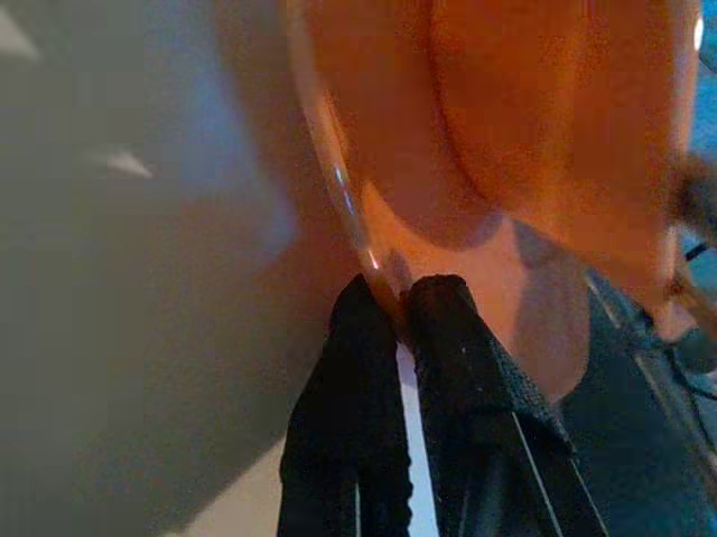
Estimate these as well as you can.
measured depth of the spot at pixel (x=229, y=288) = 0.08 meters.
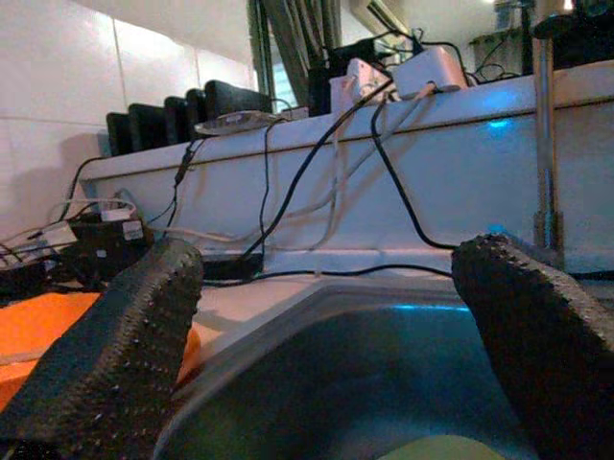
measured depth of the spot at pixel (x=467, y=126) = 0.47 meters.
